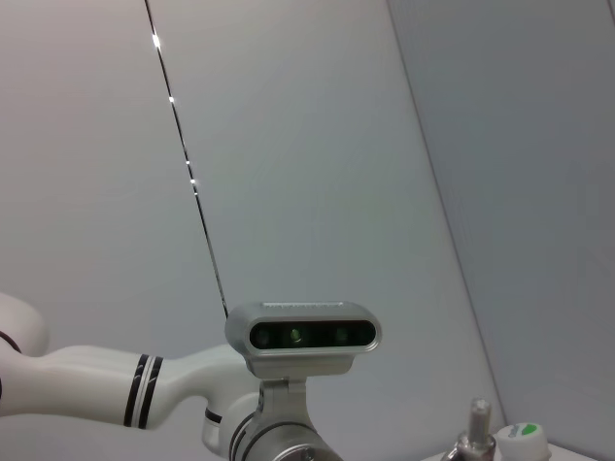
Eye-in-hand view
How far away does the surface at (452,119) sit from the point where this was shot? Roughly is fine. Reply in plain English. 0.86 m, roughly.
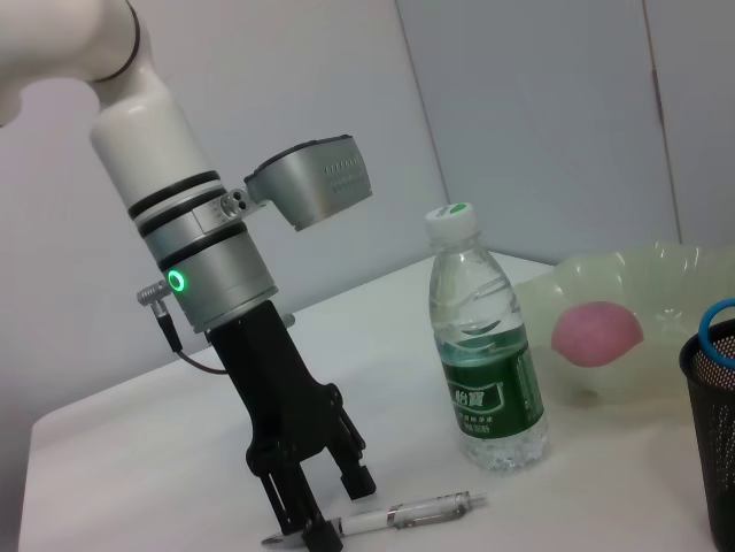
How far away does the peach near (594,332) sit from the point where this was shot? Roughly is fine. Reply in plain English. 0.51 m, roughly.
